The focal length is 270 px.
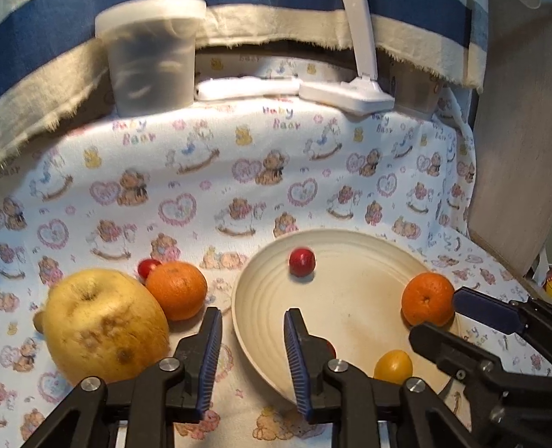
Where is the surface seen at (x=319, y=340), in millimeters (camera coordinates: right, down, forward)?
(17, 43, 91)

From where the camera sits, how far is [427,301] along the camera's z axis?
181 mm

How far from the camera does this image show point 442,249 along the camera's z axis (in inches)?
14.33

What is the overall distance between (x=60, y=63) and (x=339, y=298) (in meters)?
0.304

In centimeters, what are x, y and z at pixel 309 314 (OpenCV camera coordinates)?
(2.8, 7.3, 20.5)

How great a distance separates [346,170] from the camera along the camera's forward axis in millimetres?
295

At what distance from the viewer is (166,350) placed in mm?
143

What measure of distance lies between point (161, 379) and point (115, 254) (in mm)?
203

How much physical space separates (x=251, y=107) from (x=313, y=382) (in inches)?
8.63

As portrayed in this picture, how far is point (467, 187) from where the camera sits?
1.192 feet

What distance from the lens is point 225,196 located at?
0.817ft

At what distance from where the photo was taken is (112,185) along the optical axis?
0.638ft

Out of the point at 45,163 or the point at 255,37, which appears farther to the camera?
the point at 255,37

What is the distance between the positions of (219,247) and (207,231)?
0.020m

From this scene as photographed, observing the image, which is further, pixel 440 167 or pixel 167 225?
pixel 440 167

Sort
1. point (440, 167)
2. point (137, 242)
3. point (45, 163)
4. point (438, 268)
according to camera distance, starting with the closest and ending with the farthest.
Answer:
point (45, 163)
point (137, 242)
point (438, 268)
point (440, 167)

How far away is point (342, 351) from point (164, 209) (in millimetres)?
197

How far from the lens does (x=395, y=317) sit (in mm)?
206

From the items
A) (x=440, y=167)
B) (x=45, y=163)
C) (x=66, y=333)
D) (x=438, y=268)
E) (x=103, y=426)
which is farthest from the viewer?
(x=440, y=167)

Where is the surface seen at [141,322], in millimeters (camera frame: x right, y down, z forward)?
(-74, 54, 125)

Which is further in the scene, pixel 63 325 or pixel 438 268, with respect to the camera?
pixel 438 268

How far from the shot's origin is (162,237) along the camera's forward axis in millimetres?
241

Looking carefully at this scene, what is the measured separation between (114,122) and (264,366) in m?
0.223
